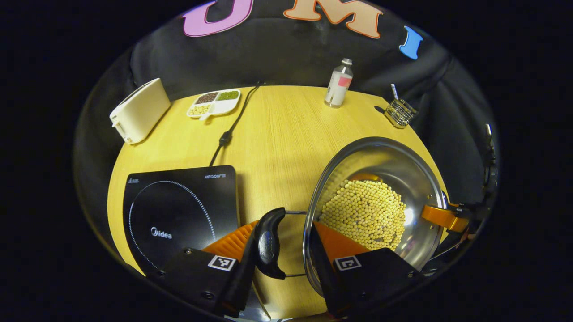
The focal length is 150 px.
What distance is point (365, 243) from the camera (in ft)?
0.52

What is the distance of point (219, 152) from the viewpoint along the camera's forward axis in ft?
0.82
